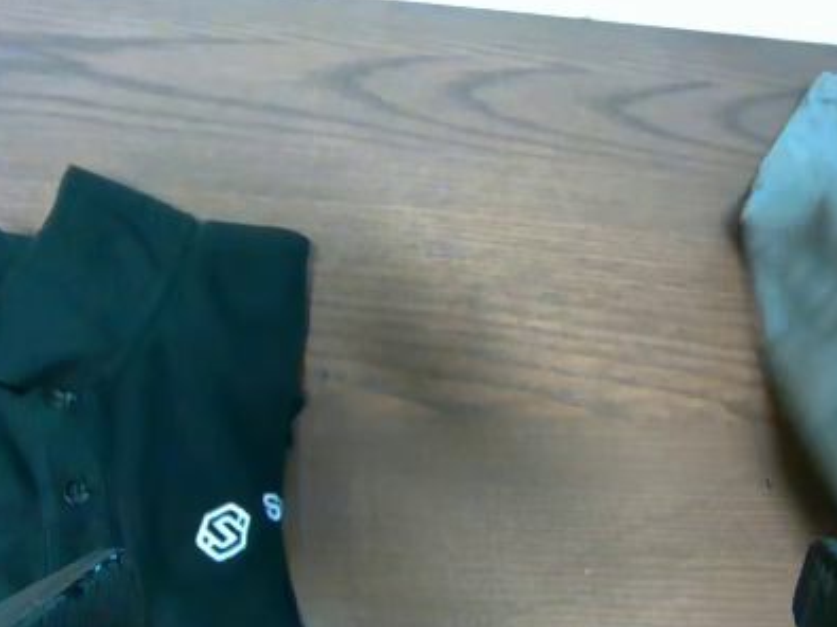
Q: Compute the lateral displacement of the small white logo seen at 221,539 from the center of the fingertips. [cm]
A: left by 10
Q: Quick check: fingertips to the small white logo seen at 221,539, along the approach axis, how far? [cm] Digits only.
A: 15
